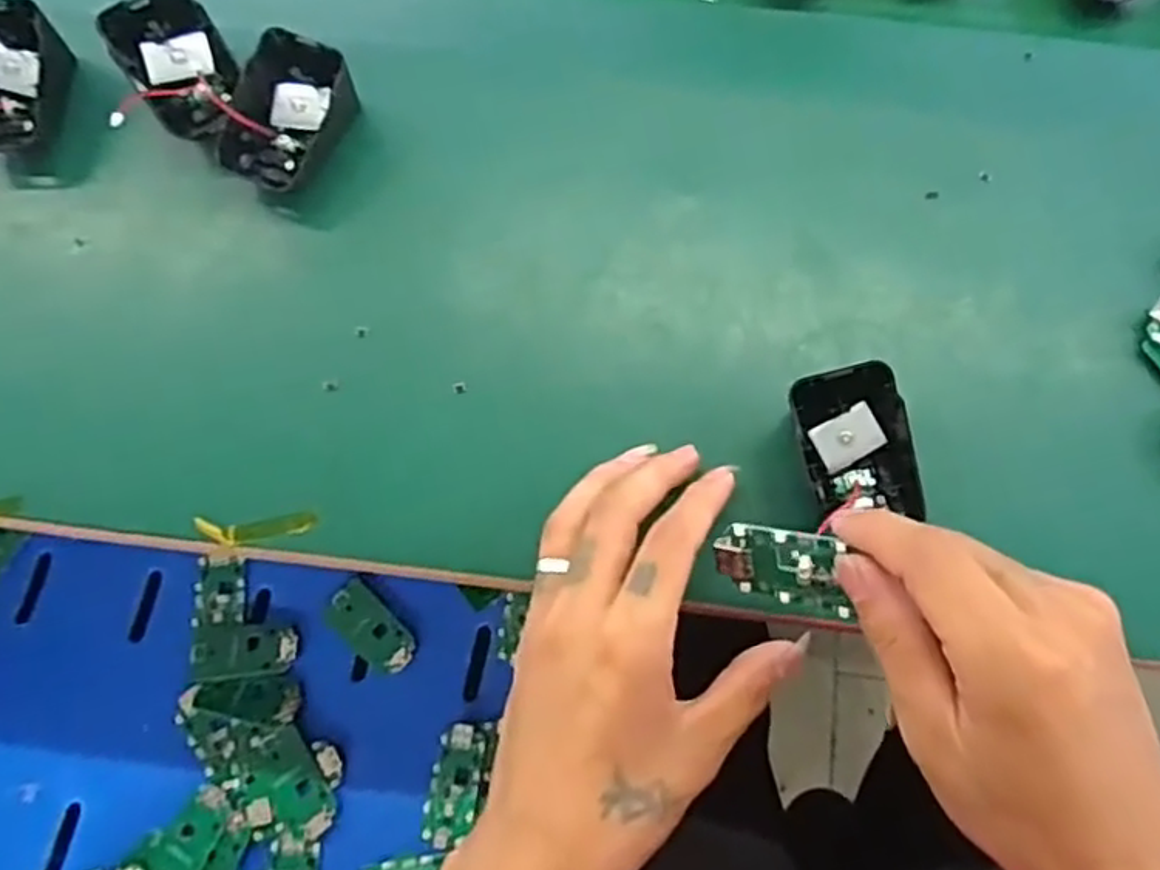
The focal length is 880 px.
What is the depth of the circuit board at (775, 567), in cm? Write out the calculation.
Edge pixels: (715, 539), (854, 622)
True size: about 5.8 cm
Apparent size = sqrt((854 - 715)^2 + (622 - 539)^2) = 162 px
Distance = focal length * true size / apparent size = 880 * 5.8 / 162 = 31.5 cm
